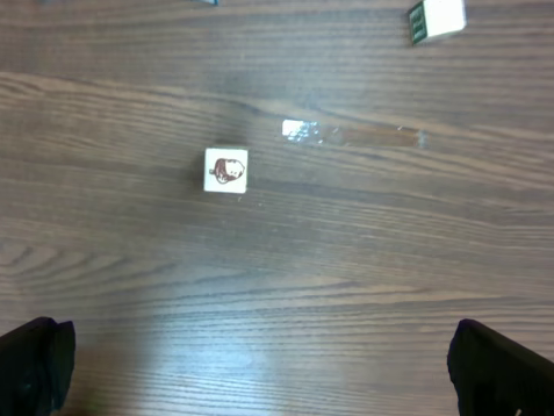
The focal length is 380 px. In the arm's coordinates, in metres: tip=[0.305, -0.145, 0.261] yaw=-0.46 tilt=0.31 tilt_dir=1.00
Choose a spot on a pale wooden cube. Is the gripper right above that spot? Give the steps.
Pale wooden cube: at (227, 159)
Going straight down, the gripper lands at: (237, 200)
Offset right in the picture: about -0.008 m
Offset up in the picture: about 0.041 m
Picture right, in the arm's axes = (cos(yaw), sin(yaw)) = (cos(-0.46), sin(-0.46)) = (0.896, -0.444)
Picture up, in the arm's axes = (-sin(yaw), cos(yaw)) = (0.444, 0.896)
Move = offset right * picture right + offset up * picture up = -0.008 * (0.896, -0.444) + 0.041 * (0.444, 0.896) = (0.011, 0.040) m
New position = tip + move = (0.305, -0.145) + (0.011, 0.040) = (0.316, -0.105) m
Length of the move = sqrt(0.011^2 + 0.040^2) = 0.041 m
Lined up (within 0.02 m)? 0.041 >= 0.02, so no
